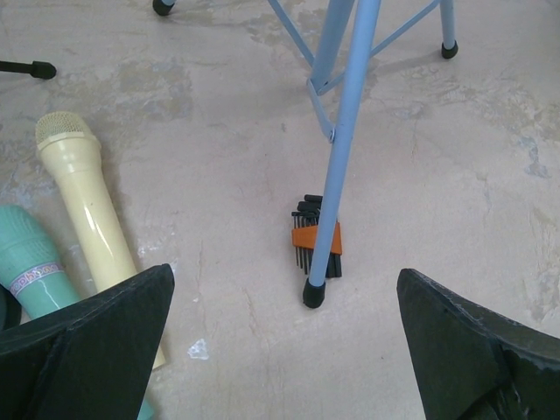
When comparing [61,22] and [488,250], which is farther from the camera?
[61,22]

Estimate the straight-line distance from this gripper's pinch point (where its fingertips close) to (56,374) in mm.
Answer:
84

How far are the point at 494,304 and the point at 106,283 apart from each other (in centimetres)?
35.5

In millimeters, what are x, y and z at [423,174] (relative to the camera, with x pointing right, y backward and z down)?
(157, -405, -39)

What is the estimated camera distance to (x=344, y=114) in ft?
0.81

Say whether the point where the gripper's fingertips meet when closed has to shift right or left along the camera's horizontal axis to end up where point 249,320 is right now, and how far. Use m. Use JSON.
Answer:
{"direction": "left", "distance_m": 0.028}

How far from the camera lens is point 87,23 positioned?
0.43m

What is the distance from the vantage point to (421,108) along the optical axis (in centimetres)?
43.8

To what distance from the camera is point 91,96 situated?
39.6 cm

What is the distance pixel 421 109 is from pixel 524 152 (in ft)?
0.44

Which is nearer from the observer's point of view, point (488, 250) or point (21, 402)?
point (21, 402)

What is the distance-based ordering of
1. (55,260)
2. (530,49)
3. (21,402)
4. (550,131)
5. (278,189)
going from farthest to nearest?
(530,49)
(550,131)
(278,189)
(55,260)
(21,402)

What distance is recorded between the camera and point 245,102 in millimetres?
414

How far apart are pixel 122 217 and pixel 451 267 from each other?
0.32 metres

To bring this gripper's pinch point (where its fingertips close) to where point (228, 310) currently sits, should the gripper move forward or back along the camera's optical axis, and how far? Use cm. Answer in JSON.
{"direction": "forward", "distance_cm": 18.5}

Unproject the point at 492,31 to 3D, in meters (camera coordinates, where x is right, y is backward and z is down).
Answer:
(0.293, -0.500, -0.246)

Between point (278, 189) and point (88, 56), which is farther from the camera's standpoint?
point (88, 56)

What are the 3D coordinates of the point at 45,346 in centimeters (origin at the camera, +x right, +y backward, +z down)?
(-4.7, -7.8, 2.7)

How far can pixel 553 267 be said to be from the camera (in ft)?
1.25

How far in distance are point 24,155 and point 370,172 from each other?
0.34 m

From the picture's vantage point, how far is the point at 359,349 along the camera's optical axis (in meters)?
0.33

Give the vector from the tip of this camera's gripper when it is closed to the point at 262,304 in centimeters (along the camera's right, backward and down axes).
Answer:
(-1.7, -19.0, 6.0)

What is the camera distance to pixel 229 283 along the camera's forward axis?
342 millimetres

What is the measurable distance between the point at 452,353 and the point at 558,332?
1.198 ft

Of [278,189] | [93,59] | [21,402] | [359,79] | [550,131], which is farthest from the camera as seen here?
[550,131]

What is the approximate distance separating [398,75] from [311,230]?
24.1 centimetres

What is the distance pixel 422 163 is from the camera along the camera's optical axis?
1.345ft
